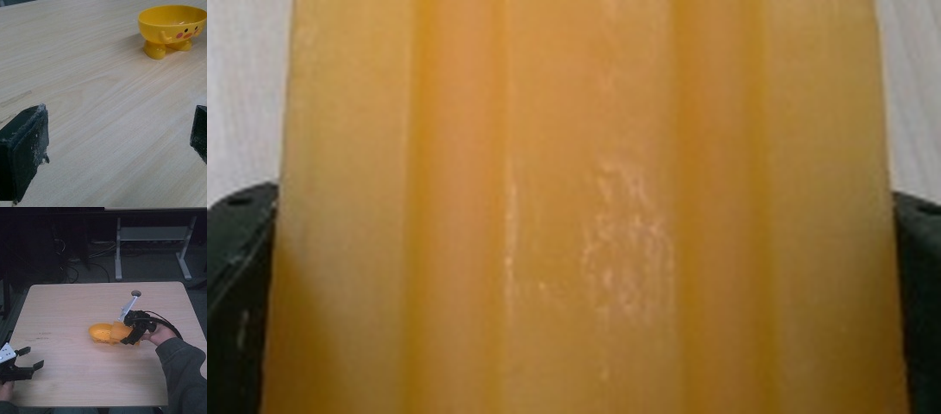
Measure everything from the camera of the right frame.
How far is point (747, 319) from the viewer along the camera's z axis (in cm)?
7.9

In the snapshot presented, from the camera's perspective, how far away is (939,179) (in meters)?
0.216

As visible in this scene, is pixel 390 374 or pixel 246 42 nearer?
pixel 390 374

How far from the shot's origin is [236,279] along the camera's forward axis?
6.7 cm

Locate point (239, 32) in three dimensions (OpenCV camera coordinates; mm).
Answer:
(-89, -46, 188)

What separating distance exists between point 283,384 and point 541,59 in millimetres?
43

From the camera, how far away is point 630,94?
0.079 m

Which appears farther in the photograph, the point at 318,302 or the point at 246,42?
the point at 246,42

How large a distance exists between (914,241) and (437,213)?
50 mm

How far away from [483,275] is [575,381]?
1.4 centimetres

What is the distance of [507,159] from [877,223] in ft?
0.131

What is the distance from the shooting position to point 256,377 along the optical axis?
7.3 cm

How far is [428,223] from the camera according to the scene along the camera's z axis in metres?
0.076

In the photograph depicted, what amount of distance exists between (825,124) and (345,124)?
0.051 meters

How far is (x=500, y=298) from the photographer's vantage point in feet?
0.245

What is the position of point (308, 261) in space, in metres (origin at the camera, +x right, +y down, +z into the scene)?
(-0.027, 0.006, 0.075)

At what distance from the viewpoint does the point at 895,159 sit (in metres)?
0.215

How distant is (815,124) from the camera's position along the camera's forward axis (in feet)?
0.269

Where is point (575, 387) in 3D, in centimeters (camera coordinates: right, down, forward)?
(0.0, 1.8, 7.5)

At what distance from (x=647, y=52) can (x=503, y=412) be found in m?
0.040
